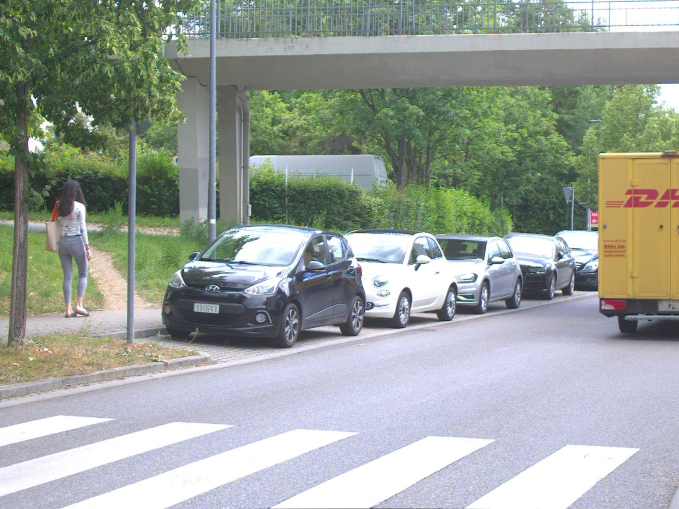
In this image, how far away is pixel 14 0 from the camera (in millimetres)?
13277

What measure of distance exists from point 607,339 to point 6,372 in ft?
34.6

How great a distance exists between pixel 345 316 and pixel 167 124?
17.4ft

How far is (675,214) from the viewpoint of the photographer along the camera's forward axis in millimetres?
20375

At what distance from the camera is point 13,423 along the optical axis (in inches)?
430

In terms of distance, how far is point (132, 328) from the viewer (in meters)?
18.4

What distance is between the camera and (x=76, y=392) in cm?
1265

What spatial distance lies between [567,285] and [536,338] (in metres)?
12.8

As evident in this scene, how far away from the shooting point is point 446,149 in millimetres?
49373

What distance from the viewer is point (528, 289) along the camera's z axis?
29.0 meters

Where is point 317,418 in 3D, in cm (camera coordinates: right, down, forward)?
(-17, 128, 1141)

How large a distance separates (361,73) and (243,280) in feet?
45.1

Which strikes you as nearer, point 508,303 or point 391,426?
point 391,426

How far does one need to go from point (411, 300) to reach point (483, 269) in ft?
16.3

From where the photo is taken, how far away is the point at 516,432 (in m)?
10.7

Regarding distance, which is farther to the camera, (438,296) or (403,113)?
(403,113)

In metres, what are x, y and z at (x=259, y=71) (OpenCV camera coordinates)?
(-1.72, -3.92, 31.43)

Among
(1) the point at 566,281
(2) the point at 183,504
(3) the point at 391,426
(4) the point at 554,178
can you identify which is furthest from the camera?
(4) the point at 554,178

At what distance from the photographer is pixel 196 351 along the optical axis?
16135mm

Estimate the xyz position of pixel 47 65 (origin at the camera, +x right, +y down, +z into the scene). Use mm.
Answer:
(-2689, -1733, 13395)

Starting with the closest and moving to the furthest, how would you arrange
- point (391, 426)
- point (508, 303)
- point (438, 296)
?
point (391, 426), point (438, 296), point (508, 303)

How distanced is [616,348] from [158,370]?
7145mm

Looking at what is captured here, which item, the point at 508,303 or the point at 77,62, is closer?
the point at 77,62
